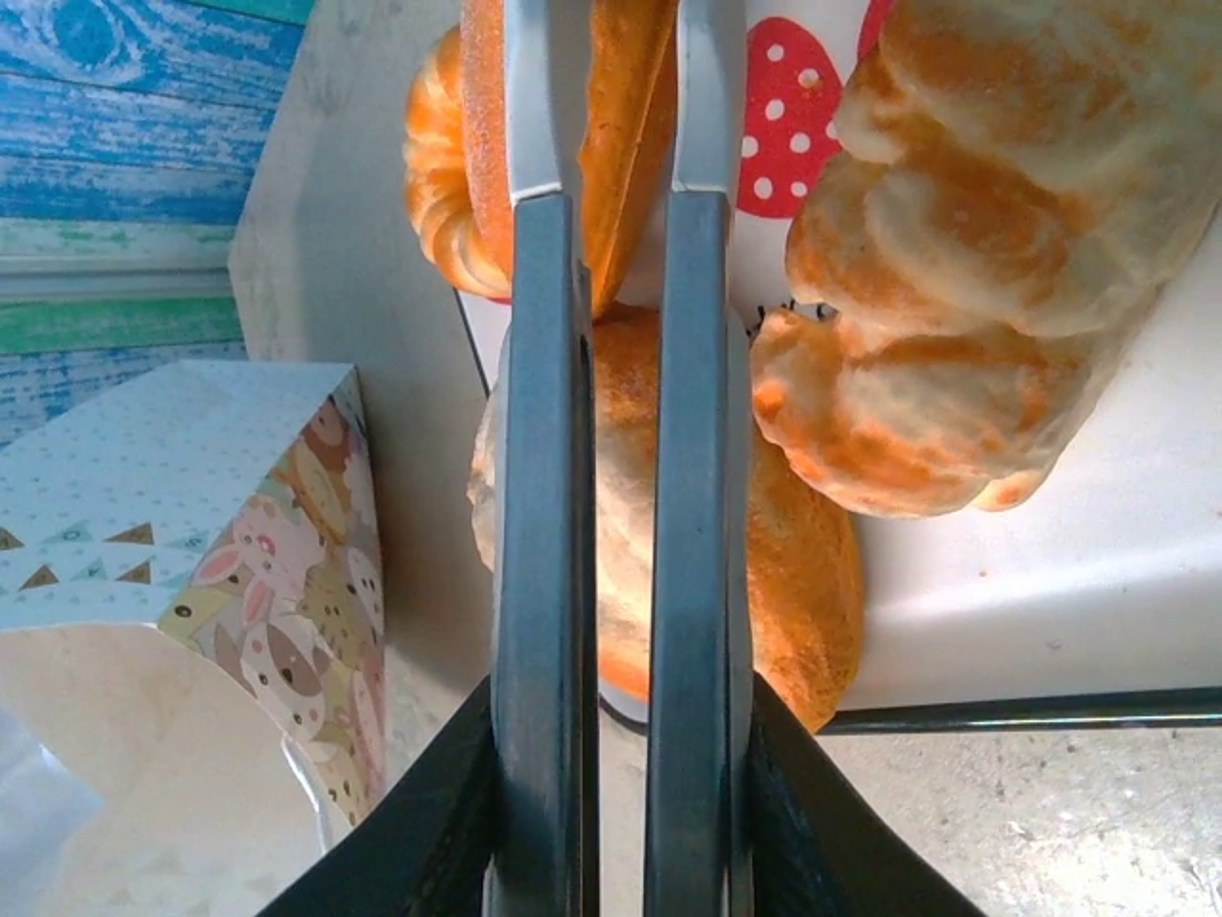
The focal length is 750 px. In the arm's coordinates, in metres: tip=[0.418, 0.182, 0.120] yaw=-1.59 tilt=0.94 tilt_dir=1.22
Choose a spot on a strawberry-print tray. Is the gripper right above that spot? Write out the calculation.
Strawberry-print tray: at (1070, 574)
Where the gripper would land: (1021, 537)
Gap right in the image ≈ 0.010 m
Gap up in the image ≈ -0.006 m
Image right, in the arm's axes = (cos(yaw), sin(yaw)) = (cos(-1.59), sin(-1.59)) = (-0.019, -1.000)
Image up, in the arm's axes = (-sin(yaw), cos(yaw)) = (1.000, -0.019)
Move = gap right × image right + gap up × image up = 0.010 × (-0.019, -1.000) + (-0.006) × (1.000, -0.019) = (-0.006, -0.010) m
Target = tip + move = (0.418, 0.182) + (-0.006, -0.010) = (0.412, 0.172) m
Distance to move = √((-0.006)² + (-0.010)²) = 0.012 m
Lined up (within 0.02 m)? 0.012 < 0.02, so yes
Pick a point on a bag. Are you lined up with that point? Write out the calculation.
Bag: at (210, 516)
Where the gripper would land: (1021, 537)
Gap right in the image ≈ -0.258 m
Gap up in the image ≈ -0.035 m, ignoring height (the point only appears above the landing spot because of the viewpoint)
Image right, in the arm's axes = (cos(yaw), sin(yaw)) = (cos(-1.59), sin(-1.59)) = (-0.019, -1.000)
Image up, in the arm's axes = (-sin(yaw), cos(yaw)) = (1.000, -0.019)
Move = gap right × image right + gap up × image up = -0.258 × (-0.019, -1.000) + (-0.035) × (1.000, -0.019) = (-0.030, 0.259) m
Target = tip + move = (0.418, 0.182) + (-0.030, 0.259) = (0.388, 0.441) m
Distance to move = √((-0.030)² + 0.259²) = 0.261 m
Lined up (within 0.02 m)? 0.261 ≥ 0.02, so no
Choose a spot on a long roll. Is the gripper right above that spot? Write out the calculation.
Long roll: at (783, 574)
Where the gripper would land: (1021, 537)
Gap right in the image ≈ -0.036 m
Gap up in the image ≈ -0.011 m
Image right, in the arm's axes = (cos(yaw), sin(yaw)) = (cos(-1.59), sin(-1.59)) = (-0.019, -1.000)
Image up, in the arm's axes = (-sin(yaw), cos(yaw)) = (1.000, -0.019)
Move = gap right × image right + gap up × image up = -0.036 × (-0.019, -1.000) + (-0.011) × (1.000, -0.019) = (-0.010, 0.036) m
Target = tip + move = (0.418, 0.182) + (-0.010, 0.036) = (0.408, 0.218) m
Distance to move = √((-0.010)² + 0.036²) = 0.037 m
Lined up (within 0.02 m)? 0.037 ≥ 0.02, so no
